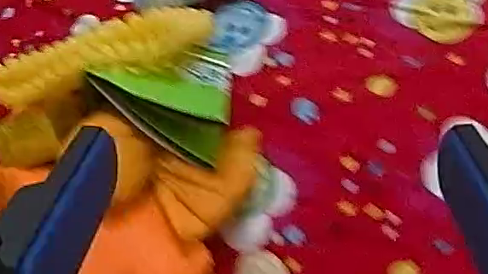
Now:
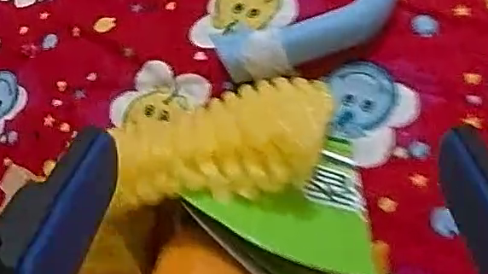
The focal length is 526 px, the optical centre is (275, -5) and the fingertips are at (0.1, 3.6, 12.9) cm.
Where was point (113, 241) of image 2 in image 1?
[41, 120]
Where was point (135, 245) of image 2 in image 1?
[57, 122]
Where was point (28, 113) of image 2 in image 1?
out of view
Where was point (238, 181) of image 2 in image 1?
[127, 58]
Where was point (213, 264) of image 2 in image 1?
[108, 120]
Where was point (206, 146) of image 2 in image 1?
[105, 35]
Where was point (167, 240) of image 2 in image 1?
[80, 116]
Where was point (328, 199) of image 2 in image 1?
[199, 79]
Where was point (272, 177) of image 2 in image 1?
[149, 52]
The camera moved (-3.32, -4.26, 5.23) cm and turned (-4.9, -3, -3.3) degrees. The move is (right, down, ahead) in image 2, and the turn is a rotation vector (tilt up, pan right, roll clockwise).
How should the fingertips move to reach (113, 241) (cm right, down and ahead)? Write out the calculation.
Match in image 1: (41, 120)
Lens distortion: too large to triangulate
Depth by eye ≈ 13.0 cm
Right of the camera ≈ -4.5 cm
Down from the camera ≈ 6.8 cm
Offset = (right, down, depth) − fingertips = (-4.5, 6.8, 13.0) − (0.1, 3.6, 12.9) = (-4.6, 3.2, 0.1) cm
Between the fingers? no
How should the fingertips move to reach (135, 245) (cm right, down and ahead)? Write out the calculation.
Match in image 1: (57, 122)
Lens distortion: too large to triangulate
Depth by eye ≈ 13.1 cm
Right of the camera ≈ -3.9 cm
Down from the camera ≈ 7.0 cm
Offset = (right, down, depth) − fingertips = (-3.9, 7.0, 13.1) − (0.1, 3.6, 12.9) = (-4.0, 3.4, 0.2) cm
Between the fingers? no
